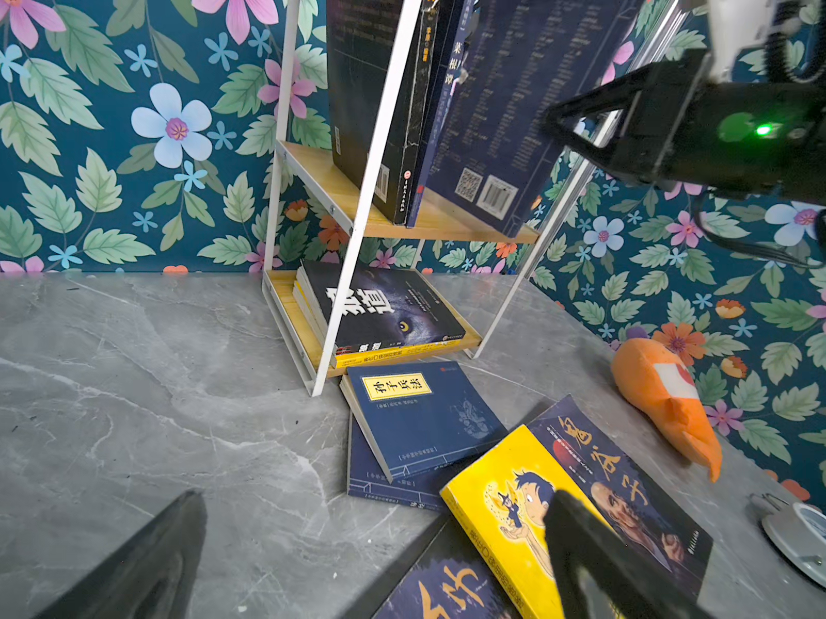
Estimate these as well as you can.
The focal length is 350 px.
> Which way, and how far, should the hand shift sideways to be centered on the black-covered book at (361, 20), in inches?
left: 0.3
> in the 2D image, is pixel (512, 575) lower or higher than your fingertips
lower
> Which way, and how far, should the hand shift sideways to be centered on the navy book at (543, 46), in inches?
right: 5.5
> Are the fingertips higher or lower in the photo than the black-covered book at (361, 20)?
lower
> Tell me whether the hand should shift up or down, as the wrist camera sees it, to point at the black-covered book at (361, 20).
up
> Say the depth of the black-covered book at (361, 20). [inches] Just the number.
10.5
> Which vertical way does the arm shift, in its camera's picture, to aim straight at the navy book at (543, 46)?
up
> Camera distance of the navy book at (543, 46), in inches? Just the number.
11.1
